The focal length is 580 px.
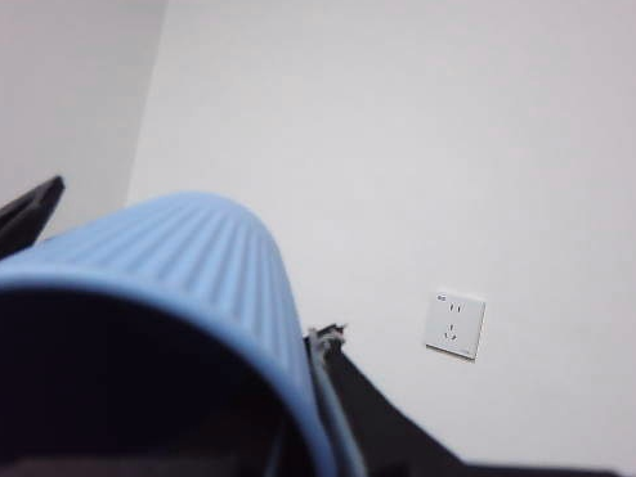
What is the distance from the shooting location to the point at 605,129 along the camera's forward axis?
0.813m

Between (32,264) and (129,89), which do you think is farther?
(129,89)

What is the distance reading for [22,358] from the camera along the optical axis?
0.137 m

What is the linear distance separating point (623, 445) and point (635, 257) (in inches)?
9.58

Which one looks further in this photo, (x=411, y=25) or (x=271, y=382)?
(x=411, y=25)

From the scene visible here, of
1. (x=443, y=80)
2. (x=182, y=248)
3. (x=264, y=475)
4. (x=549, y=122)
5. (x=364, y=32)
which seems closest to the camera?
(x=264, y=475)

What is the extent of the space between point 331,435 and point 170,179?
1139 mm

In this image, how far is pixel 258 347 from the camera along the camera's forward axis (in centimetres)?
8.3

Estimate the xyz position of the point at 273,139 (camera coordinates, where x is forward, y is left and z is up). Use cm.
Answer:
(107.9, 8.3, 18.5)

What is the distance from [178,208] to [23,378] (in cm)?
5.5

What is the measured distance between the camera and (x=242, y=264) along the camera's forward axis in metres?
0.121

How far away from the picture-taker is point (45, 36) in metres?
1.032

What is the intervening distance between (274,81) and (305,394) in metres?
1.051

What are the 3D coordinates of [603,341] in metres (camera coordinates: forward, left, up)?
(0.781, -0.380, -0.138)

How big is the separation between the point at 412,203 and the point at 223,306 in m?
0.878

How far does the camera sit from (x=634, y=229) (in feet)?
2.560

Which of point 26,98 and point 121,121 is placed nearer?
point 26,98

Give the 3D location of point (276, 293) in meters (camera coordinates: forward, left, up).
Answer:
(0.124, 0.009, -0.012)

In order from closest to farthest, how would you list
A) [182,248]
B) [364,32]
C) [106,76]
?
[182,248]
[364,32]
[106,76]

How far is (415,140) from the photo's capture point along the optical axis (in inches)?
37.56

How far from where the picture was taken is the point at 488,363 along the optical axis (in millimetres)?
863

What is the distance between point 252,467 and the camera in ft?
0.230

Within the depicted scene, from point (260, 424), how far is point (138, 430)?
0.267 ft
